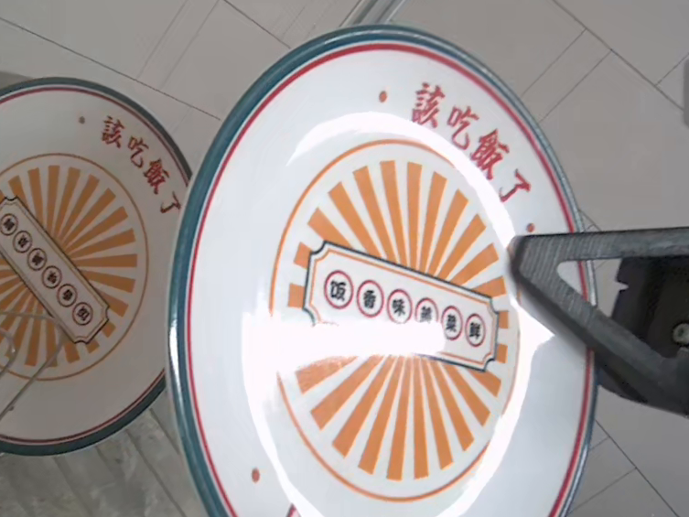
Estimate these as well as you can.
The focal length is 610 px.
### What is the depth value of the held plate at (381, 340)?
20.5 centimetres.

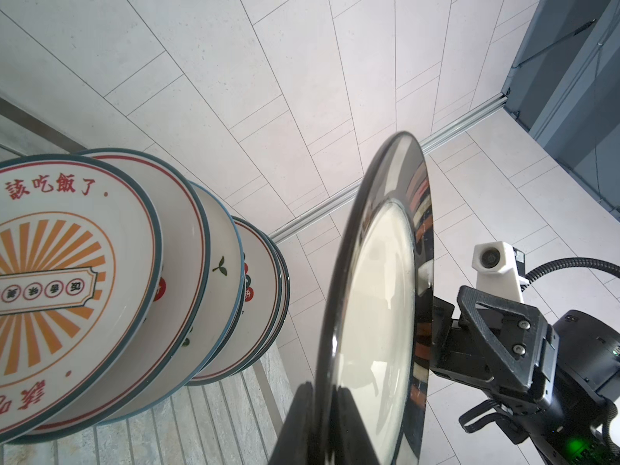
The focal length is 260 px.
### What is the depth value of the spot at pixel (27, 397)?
14.8 centimetres.

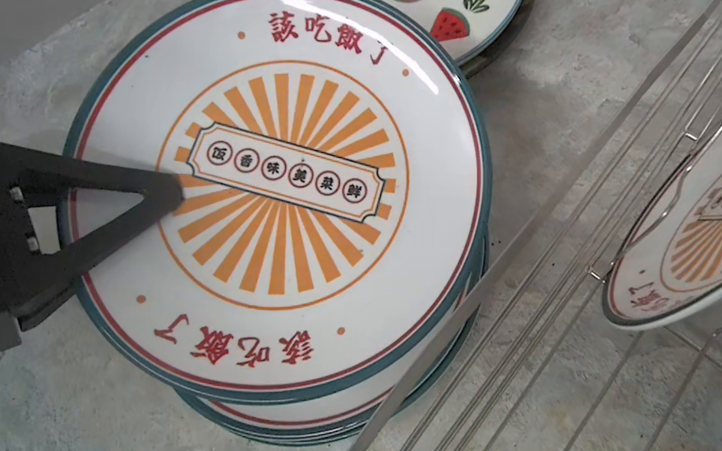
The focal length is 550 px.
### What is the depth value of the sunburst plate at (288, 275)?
28.5 centimetres.

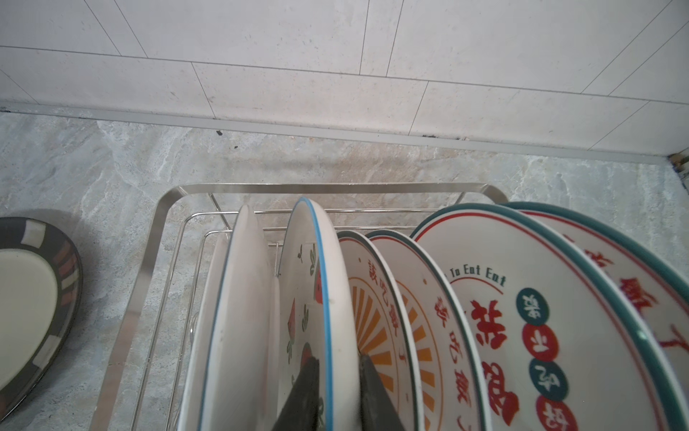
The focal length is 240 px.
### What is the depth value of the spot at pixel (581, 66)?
30.8 centimetres.

